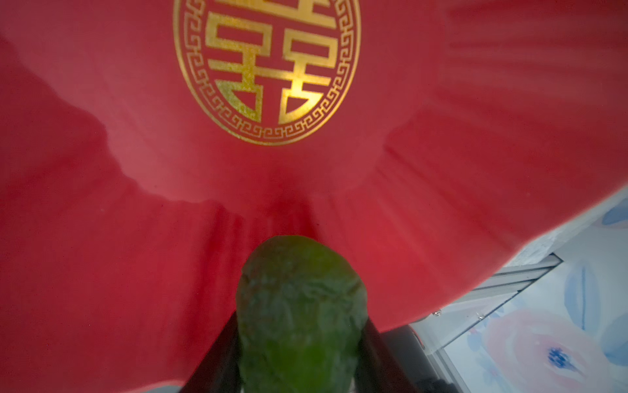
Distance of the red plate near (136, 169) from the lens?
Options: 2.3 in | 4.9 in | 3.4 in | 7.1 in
3.4 in

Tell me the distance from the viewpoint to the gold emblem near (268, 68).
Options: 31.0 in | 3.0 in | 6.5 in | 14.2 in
3.0 in

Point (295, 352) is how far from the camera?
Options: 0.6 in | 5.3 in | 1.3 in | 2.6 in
2.6 in

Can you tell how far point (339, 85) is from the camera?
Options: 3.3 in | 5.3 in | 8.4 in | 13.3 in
3.3 in

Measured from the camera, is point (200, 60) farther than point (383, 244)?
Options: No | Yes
No

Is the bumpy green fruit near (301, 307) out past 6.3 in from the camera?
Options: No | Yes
No

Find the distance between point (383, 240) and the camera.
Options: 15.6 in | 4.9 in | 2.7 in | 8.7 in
4.9 in

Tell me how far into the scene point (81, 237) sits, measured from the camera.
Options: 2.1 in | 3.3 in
3.3 in

